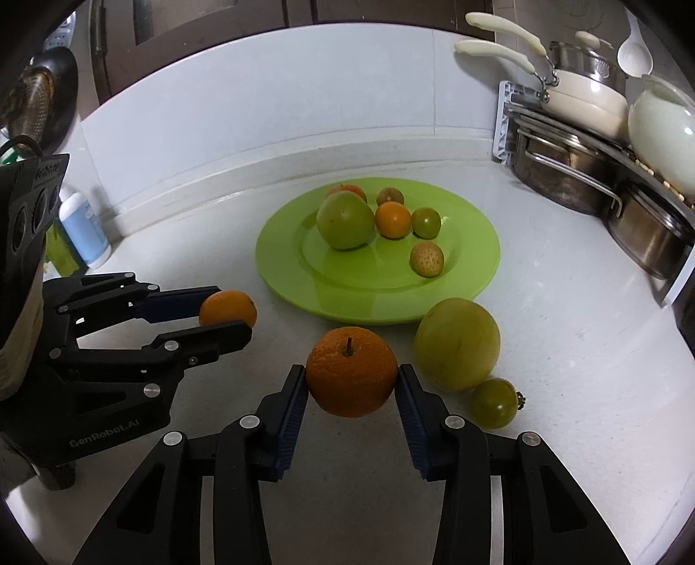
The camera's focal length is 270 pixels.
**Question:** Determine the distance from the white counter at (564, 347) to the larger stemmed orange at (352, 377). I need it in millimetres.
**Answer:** 168 mm

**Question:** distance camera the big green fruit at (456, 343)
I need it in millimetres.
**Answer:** 119 mm

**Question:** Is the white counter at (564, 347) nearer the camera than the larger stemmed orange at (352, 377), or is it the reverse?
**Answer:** the larger stemmed orange

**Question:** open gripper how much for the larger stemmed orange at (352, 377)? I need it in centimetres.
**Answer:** 4 cm

